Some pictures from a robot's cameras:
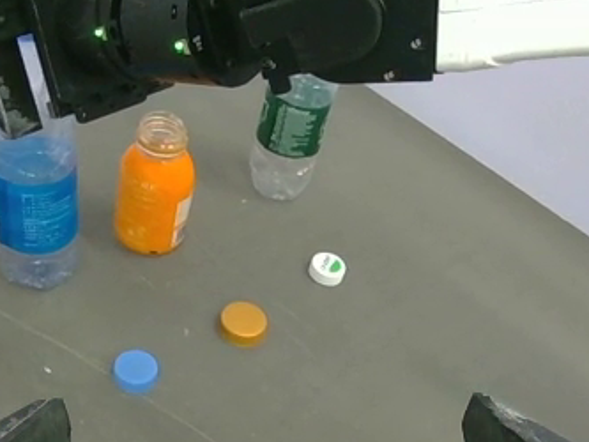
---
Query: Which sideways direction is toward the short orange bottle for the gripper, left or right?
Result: Left
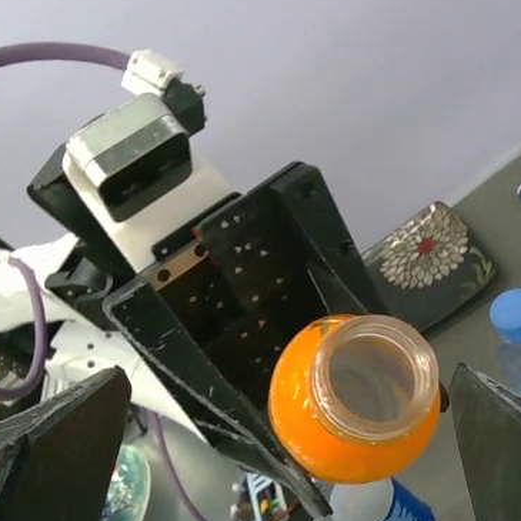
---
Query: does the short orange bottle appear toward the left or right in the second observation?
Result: Right
